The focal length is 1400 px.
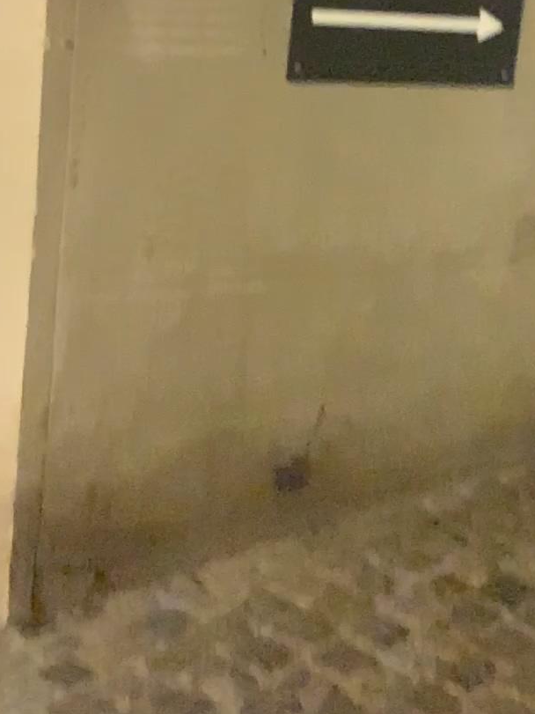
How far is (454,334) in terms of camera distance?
3.01m

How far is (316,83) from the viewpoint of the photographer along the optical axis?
104 inches

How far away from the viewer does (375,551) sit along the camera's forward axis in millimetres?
2888

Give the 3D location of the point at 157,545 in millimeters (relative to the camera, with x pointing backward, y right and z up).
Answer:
(-2812, -213, -364)

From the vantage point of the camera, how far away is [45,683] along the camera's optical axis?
2.45 m

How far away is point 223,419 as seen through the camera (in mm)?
2786

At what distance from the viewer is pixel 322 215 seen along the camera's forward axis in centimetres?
275

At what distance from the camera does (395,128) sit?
9.06 feet

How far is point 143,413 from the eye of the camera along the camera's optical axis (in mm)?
2683

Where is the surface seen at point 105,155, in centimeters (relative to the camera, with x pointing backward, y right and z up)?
(-246, -29, 35)

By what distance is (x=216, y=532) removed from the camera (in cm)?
287
